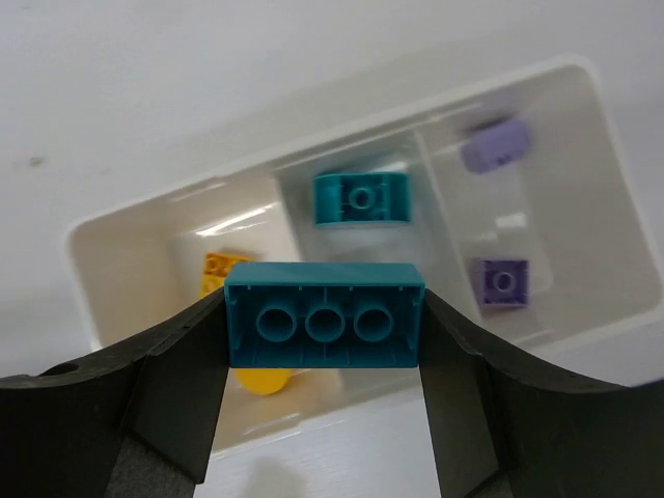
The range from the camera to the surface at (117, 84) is three hundred five millimetres.
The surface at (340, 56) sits three hundred one millimetres from the camera.
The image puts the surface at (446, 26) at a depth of three hundred millimetres.
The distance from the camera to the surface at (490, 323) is two hundred seventy-four millimetres.
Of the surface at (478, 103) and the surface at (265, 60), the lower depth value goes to the surface at (478, 103).
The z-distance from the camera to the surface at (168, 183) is three hundred three millimetres.
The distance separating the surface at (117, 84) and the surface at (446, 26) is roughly two hundred fifty-one millimetres.
